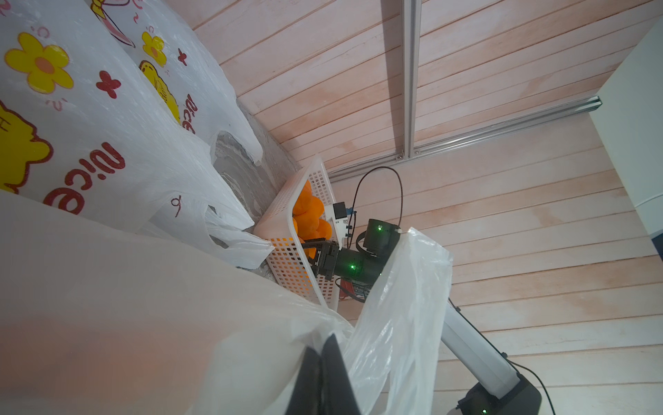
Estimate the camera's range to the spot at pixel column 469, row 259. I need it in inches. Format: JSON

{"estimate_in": 29.4}

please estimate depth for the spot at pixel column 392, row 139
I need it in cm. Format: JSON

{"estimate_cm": 79.5}

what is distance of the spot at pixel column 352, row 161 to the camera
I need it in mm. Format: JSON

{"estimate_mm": 879}

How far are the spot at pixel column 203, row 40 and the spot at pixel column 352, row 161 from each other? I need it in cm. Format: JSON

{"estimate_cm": 57.2}

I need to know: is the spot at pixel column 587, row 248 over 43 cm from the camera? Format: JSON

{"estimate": true}

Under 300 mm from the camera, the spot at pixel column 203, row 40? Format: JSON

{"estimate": false}

